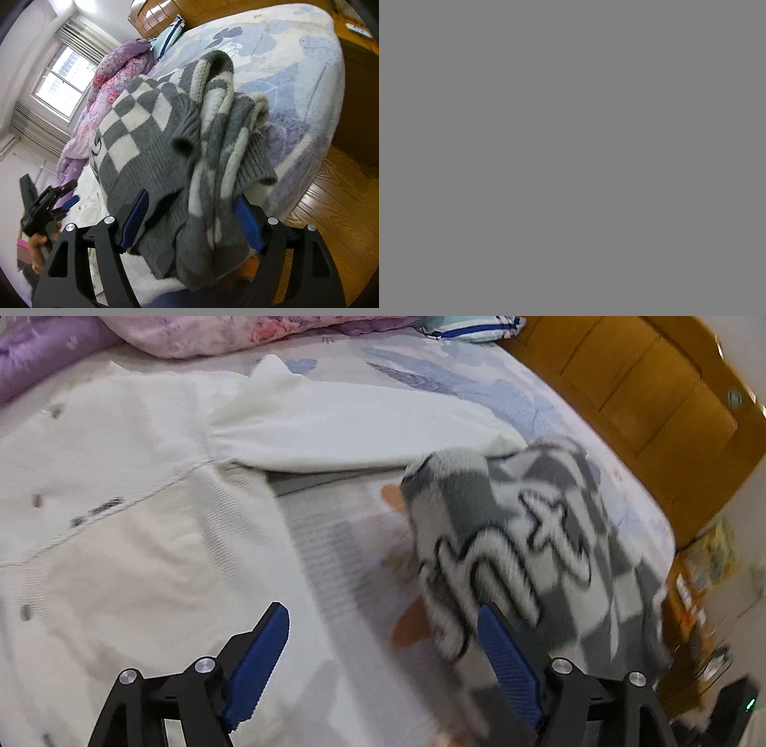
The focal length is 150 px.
please estimate depth for the point at (x=101, y=73)
Give it in inches. Digits only.
Answer: 26.2
How far are the floral-sheeted bed located at (x=296, y=78) and the point at (x=302, y=78) from each other? Give it in inches. Digits only.
Answer: 0.5
Which lies at the greater depth: the point at (x=121, y=64) or the floral-sheeted bed located at (x=296, y=78)?
Answer: point at (x=121, y=64)
Is it the case that the point at (x=310, y=136) is closer to the camera than the point at (x=151, y=49)? Yes or no?
Answer: Yes
Which one is farther, camera-wise: the point at (x=302, y=78) or the point at (x=127, y=56)?
Answer: point at (x=127, y=56)
